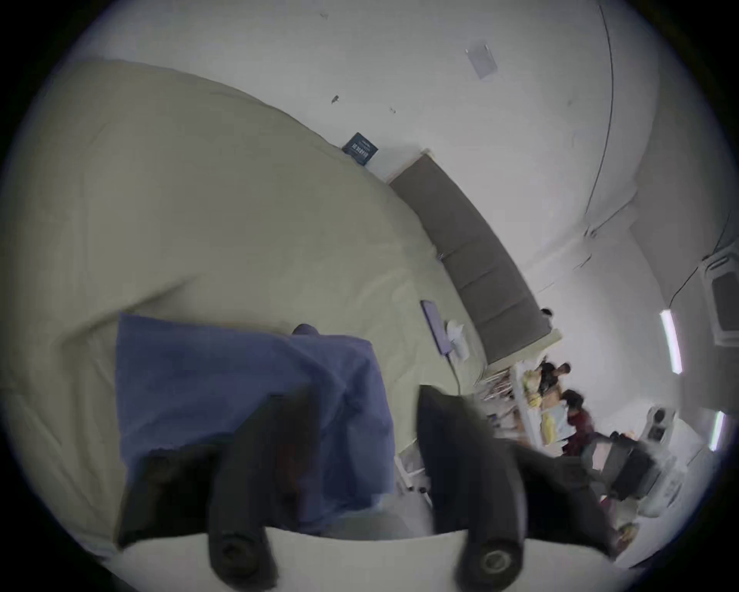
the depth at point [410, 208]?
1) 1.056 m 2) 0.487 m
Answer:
1
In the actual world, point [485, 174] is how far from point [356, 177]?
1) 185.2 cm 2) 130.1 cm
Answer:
2
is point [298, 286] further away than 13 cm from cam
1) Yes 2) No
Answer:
1
